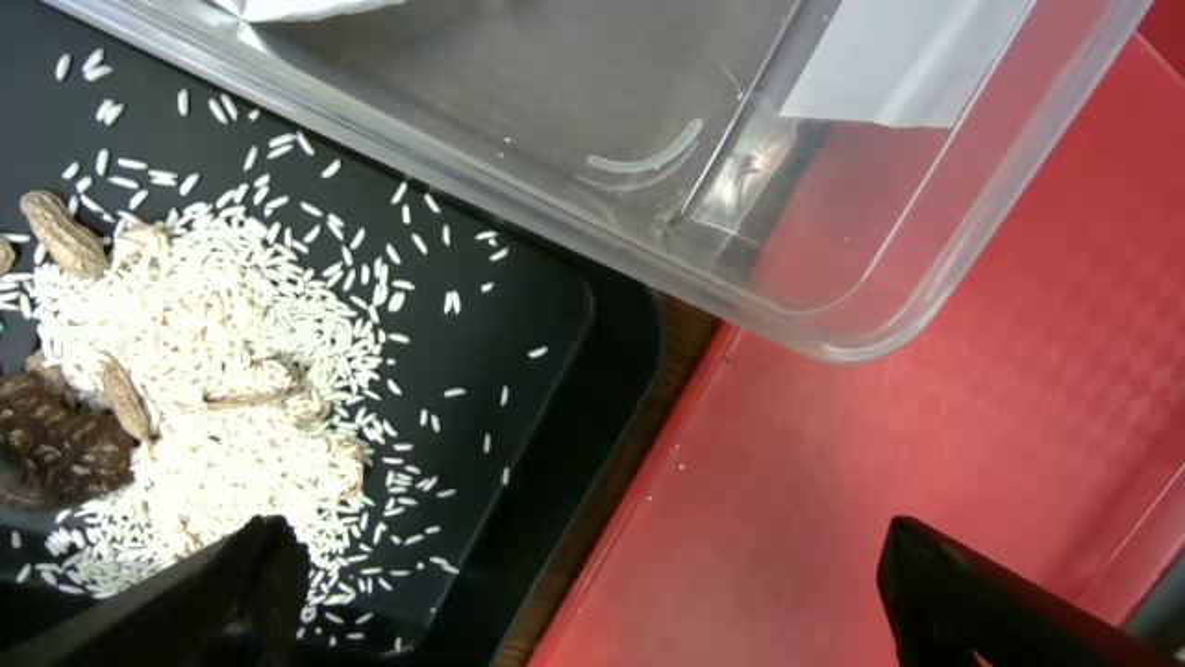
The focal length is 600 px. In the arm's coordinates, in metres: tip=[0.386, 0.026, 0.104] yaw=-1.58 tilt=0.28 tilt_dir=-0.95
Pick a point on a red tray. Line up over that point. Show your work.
Red tray: at (1002, 434)
Where the gripper would land: (513, 342)
Offset right in the picture ≈ 0.219 m
Offset up in the picture ≈ -0.057 m
Picture right, in the arm's axes = (cos(yaw), sin(yaw)) = (cos(-1.58), sin(-1.58)) = (-0.009, -1.000)
Picture up, in the arm's axes = (-sin(yaw), cos(yaw)) = (1.000, -0.009)
Move = offset right × picture right + offset up × picture up = 0.219 × (-0.009, -1.000) + (-0.057) × (1.000, -0.009) = (-0.059, -0.218) m
New position = tip + move = (0.386, 0.026) + (-0.059, -0.218) = (0.327, -0.192) m
Distance to move = √((-0.059)² + (-0.218)²) = 0.226 m
Lined up before the move (within 0.02 m)? 0.226 ≥ 0.02, so no
